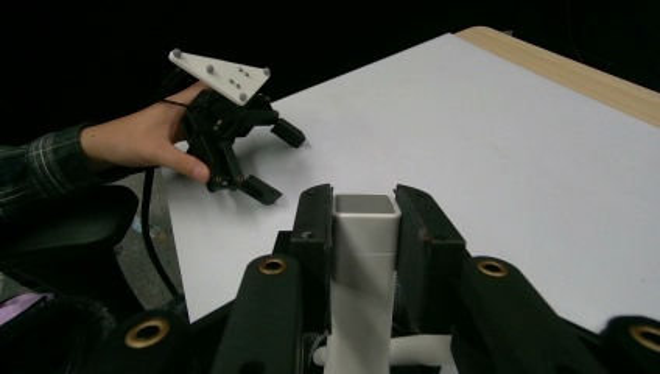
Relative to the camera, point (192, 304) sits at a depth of 0.301 metres.
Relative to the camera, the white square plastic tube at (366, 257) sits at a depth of 0.101 metres.
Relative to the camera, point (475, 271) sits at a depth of 0.071 metres.
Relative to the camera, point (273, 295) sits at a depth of 0.063 metres.
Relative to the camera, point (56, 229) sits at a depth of 0.357 metres.
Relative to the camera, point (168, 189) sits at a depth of 0.411 metres.
